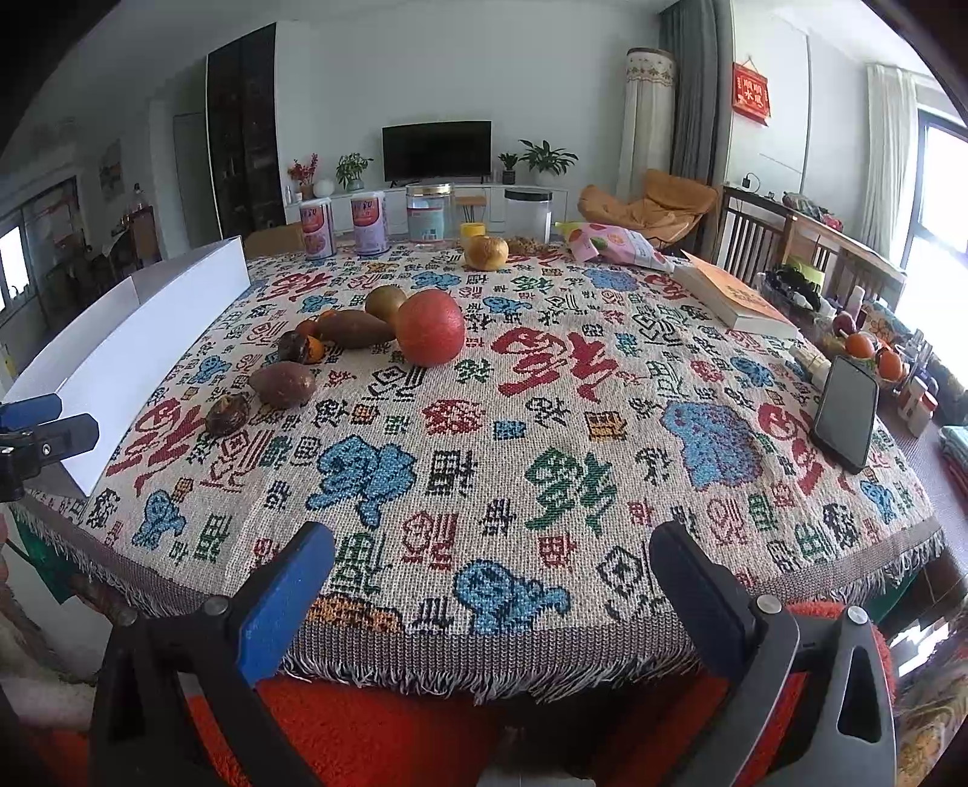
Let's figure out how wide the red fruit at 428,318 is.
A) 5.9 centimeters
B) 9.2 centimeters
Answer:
A) 5.9 centimeters
